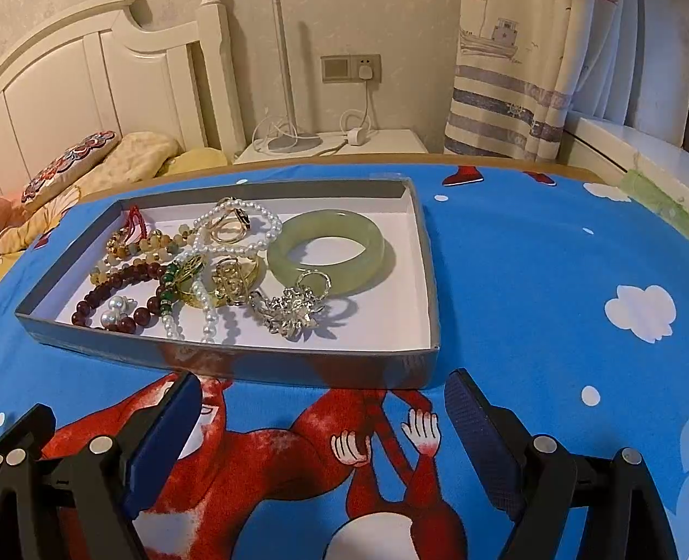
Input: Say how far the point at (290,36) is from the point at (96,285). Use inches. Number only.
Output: 36.3
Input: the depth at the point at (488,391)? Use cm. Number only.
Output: 15.1
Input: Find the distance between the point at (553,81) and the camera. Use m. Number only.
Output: 0.388
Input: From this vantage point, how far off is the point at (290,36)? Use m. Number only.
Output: 0.789
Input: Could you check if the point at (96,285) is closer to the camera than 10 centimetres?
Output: no
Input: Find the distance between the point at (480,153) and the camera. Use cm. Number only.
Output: 67.8
